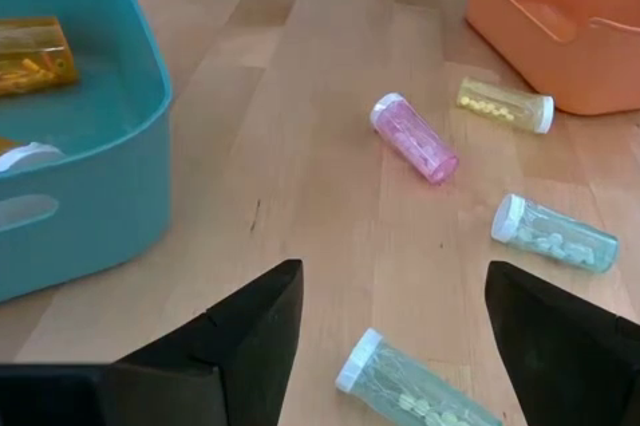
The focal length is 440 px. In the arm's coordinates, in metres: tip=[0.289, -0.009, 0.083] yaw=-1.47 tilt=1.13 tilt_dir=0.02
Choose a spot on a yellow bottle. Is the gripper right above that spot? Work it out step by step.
Yellow bottle: pixel (2, 56)
Where the gripper would land: (341, 419)
Offset right in the picture: about -0.211 m
Offset up in the picture: about 0.174 m
Picture right, in the arm's axes = (cos(yaw), sin(yaw)) = (cos(-1.47), sin(-1.47)) = (0.101, -0.995)
Picture up, in the arm's axes = (-sin(yaw), cos(yaw)) = (0.995, 0.101)
Move = offset right * picture right + offset up * picture up = -0.211 * (0.101, -0.995) + 0.174 * (0.995, 0.101) = (0.152, 0.228) m
Target = tip + move = (0.289, -0.009) + (0.152, 0.228) = (0.441, 0.219) m
Distance to move = sqrt(0.152^2 + 0.228^2) = 0.274 m
Lined up (within 0.02 m)? 0.274 >= 0.02, so no
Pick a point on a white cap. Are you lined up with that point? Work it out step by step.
White cap: pixel (368, 343)
Where the gripper would land: (341, 419)
Offset right in the picture: about 0.007 m
Offset up in the picture: about 0.022 m
Picture right, in the arm's axes = (cos(yaw), sin(yaw)) = (cos(-1.47), sin(-1.47)) = (0.101, -0.995)
Picture up, in the arm's axes = (-sin(yaw), cos(yaw)) = (0.995, 0.101)
Move = offset right * picture right + offset up * picture up = 0.007 * (0.101, -0.995) + 0.022 * (0.995, 0.101) = (0.023, -0.005) m
Target = tip + move = (0.289, -0.009) + (0.023, -0.005) = (0.312, -0.014) m
Distance to move = sqrt(0.023^2 + (-0.005)^2) = 0.024 m
Lined up (within 0.02 m)? 0.024 >= 0.02, so no
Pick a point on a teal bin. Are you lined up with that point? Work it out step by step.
Teal bin: pixel (101, 117)
Where the gripper would land: (341, 419)
Offset right in the picture: about -0.161 m
Offset up in the picture: about 0.169 m
Picture right, in the arm's axes = (cos(yaw), sin(yaw)) = (cos(-1.47), sin(-1.47)) = (0.101, -0.995)
Picture up, in the arm's axes = (-sin(yaw), cos(yaw)) = (0.995, 0.101)
Move = offset right * picture right + offset up * picture up = -0.161 * (0.101, -0.995) + 0.169 * (0.995, 0.101) = (0.152, 0.177) m
Target = tip + move = (0.289, -0.009) + (0.152, 0.177) = (0.441, 0.168) m
Distance to move = sqrt(0.152^2 + 0.177^2) = 0.233 m
Lined up (within 0.02 m)? 0.233 >= 0.02, so no
